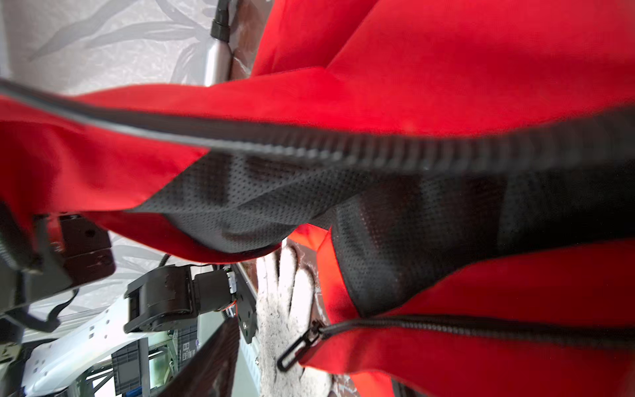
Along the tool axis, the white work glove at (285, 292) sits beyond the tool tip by 12.1 centimetres.
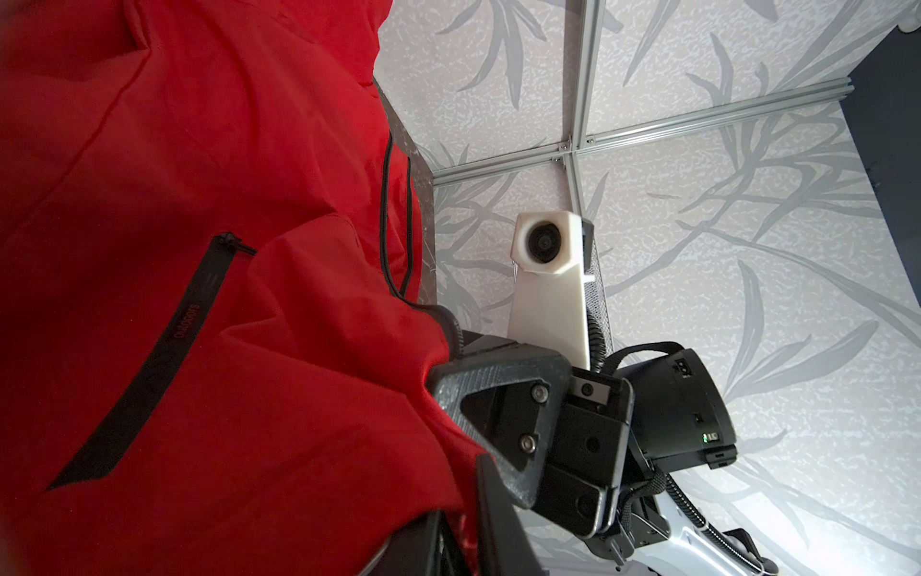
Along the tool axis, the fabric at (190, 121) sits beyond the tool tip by 18.2 centimetres.
